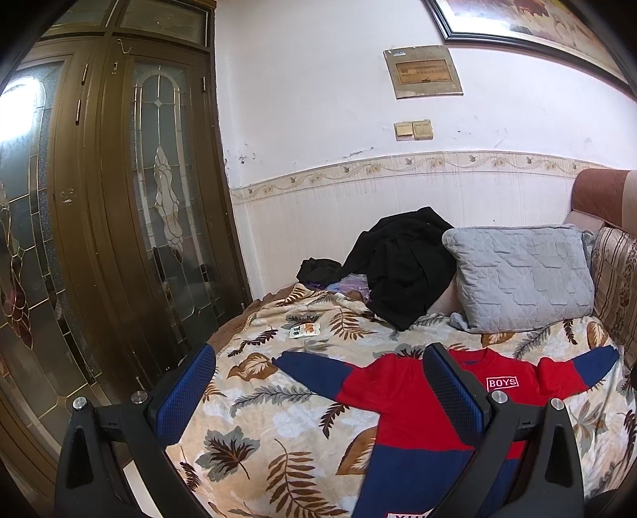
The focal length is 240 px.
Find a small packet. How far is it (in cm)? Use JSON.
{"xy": [304, 331], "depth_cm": 79.4}
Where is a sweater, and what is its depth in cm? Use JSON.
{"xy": [402, 403], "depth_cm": 44.6}
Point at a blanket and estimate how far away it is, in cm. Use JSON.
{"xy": [258, 438], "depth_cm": 40.0}
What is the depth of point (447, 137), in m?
0.838
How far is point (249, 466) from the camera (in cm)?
34.0
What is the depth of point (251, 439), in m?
0.397
